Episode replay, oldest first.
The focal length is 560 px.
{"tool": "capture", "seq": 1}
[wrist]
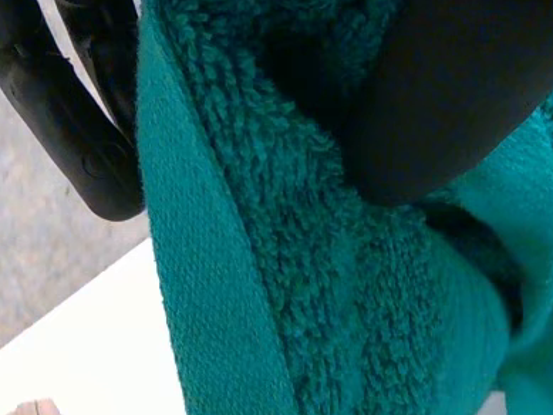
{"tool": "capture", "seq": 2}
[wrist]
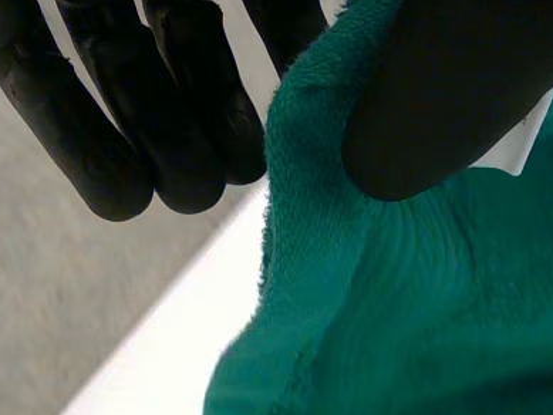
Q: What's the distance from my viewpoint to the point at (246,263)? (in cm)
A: 64.3
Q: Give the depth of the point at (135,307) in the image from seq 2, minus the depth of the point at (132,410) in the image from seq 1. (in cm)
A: 33.9
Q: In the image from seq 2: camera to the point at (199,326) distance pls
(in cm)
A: 60.2
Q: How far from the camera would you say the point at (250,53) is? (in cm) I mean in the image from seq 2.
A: 76.8
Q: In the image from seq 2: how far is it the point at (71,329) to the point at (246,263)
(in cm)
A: 23.8
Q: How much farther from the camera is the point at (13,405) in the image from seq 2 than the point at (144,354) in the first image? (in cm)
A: 21.6
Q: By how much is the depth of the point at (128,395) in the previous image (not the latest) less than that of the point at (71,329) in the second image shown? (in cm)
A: 28.2
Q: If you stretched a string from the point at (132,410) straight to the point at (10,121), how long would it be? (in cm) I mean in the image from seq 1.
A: 35.4
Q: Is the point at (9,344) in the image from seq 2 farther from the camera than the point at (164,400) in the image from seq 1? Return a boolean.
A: True
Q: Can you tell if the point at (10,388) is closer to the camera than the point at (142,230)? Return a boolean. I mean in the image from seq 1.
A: True
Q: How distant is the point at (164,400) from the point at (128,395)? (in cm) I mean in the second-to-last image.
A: 4.2
